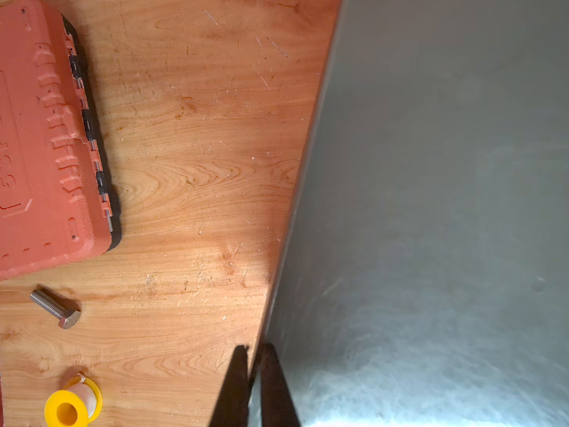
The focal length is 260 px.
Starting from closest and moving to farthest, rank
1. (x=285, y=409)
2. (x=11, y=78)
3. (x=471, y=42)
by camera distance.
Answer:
(x=285, y=409)
(x=471, y=42)
(x=11, y=78)

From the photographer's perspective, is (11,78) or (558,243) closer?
(558,243)

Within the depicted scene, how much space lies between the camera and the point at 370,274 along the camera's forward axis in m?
0.10

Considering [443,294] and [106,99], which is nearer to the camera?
[443,294]

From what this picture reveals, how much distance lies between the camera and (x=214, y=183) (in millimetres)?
301

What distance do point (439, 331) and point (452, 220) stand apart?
35 millimetres

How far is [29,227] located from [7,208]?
0.101ft

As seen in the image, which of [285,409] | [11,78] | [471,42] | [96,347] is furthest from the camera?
[96,347]

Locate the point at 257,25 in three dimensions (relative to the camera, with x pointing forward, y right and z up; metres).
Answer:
(0.295, -0.032, 0.201)

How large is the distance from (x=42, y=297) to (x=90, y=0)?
34.8 centimetres

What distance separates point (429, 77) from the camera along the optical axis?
0.307 feet

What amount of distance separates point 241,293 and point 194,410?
0.15 m

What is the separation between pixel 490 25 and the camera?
9.4 cm

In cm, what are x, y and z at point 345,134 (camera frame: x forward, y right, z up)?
(9.3, 2.0, 2.5)

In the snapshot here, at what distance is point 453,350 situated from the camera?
0.10 m

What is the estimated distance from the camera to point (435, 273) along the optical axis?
0.10 m

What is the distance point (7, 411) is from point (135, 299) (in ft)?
0.78

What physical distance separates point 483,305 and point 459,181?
0.04 m

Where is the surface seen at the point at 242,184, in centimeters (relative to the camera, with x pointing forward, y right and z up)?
(30.2, -5.1, 3.2)

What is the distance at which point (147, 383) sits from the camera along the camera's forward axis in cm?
31.1

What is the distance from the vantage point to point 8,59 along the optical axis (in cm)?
23.7

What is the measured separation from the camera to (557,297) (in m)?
0.10

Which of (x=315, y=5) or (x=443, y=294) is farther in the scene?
(x=315, y=5)
